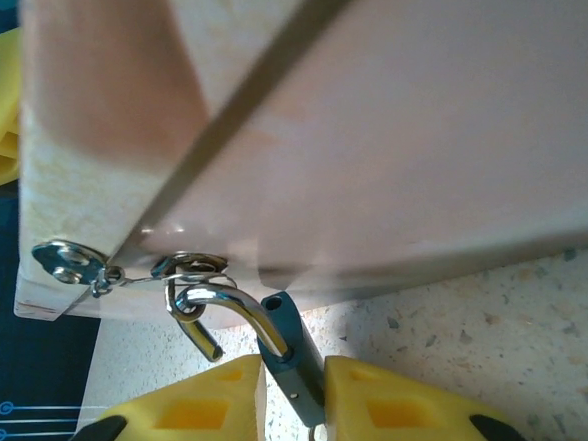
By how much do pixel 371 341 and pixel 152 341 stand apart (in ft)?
0.773

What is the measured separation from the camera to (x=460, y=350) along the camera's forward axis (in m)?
0.085

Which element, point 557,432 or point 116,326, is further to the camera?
point 116,326

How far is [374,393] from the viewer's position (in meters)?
0.071

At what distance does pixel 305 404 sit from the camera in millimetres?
102

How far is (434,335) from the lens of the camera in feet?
0.301

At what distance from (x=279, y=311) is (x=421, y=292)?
3.6 centimetres

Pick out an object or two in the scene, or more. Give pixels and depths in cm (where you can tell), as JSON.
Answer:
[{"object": "hasp ring", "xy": [197, 265]}, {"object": "small padlock", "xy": [297, 374], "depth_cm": 9.3}]

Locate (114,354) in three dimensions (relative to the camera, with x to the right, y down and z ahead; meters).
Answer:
(-0.190, 0.142, 0.407)

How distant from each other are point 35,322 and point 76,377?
10.5cm

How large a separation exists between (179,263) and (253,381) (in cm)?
3.2

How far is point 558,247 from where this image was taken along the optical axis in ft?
0.240

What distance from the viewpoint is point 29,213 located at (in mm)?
71

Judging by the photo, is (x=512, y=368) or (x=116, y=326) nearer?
(x=512, y=368)

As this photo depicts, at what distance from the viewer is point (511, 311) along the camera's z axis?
0.257ft

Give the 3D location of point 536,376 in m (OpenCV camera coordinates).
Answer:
(0.045, 0.029, 0.072)

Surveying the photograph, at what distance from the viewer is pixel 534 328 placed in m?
0.074
